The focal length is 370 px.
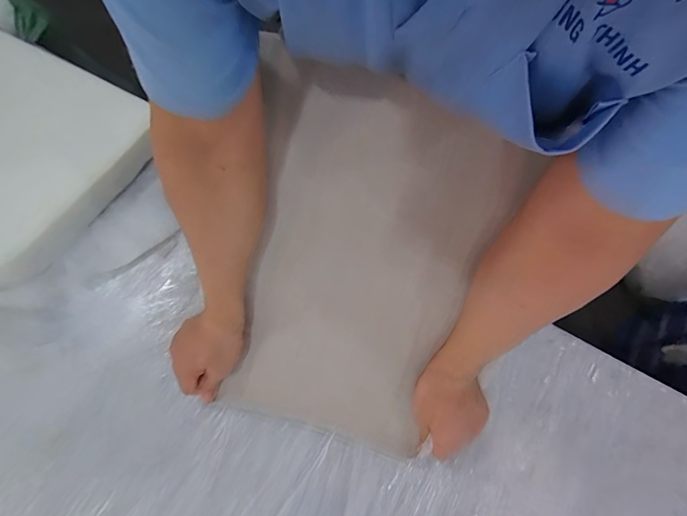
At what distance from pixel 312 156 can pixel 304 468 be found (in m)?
0.395

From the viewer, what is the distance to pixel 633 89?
20.3 centimetres

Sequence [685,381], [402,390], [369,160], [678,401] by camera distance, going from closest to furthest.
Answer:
[369,160] → [402,390] → [678,401] → [685,381]

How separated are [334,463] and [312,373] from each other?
0.394 feet

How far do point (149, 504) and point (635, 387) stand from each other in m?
0.705

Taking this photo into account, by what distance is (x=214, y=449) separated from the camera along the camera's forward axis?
50.8cm

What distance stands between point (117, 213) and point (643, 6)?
28.13 inches

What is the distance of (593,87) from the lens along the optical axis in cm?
23.4

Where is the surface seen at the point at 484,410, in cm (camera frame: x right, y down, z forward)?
(18.6, 20.0, 49.3)

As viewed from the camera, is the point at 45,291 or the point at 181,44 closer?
the point at 181,44

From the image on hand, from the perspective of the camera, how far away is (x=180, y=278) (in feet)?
2.006

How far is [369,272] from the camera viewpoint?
0.450 m

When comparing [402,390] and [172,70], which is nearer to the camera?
[172,70]

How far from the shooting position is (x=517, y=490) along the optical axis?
50.1 cm

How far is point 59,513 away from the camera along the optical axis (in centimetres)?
47.0

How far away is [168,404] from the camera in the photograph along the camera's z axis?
0.533 meters

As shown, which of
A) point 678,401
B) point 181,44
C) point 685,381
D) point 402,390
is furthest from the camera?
point 685,381

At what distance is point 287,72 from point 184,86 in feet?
0.413

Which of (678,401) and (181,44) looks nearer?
(181,44)

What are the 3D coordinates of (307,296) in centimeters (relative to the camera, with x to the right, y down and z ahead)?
(-4.5, 4.8, 47.6)

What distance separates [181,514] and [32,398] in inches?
10.33

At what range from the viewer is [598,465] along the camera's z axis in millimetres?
516

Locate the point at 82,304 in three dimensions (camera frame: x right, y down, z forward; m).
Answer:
(-0.405, 0.072, 0.581)
